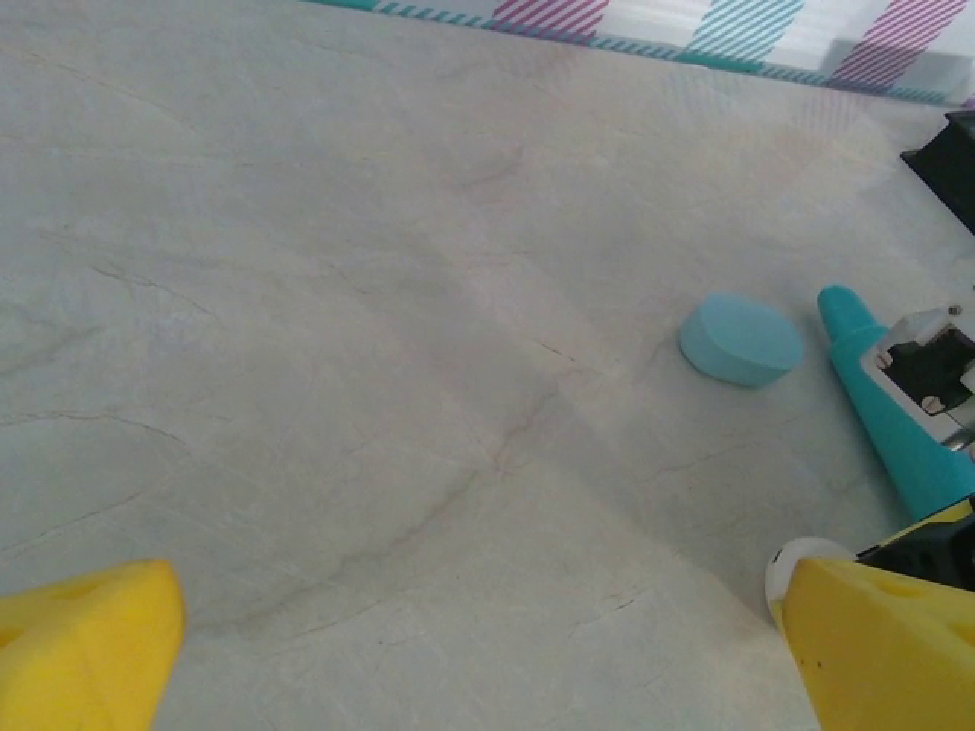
Query: In the real world, how wide is the light blue case? Use a full sentence.
Result: From the image, the width of the light blue case is estimated at 6.1 centimetres.
Query: What is the direct line distance between the teal stick at (x=899, y=434) and the light blue case at (x=742, y=337)? Use a full sentence.
Result: The estimated distance from the light blue case to the teal stick is 9.2 centimetres.
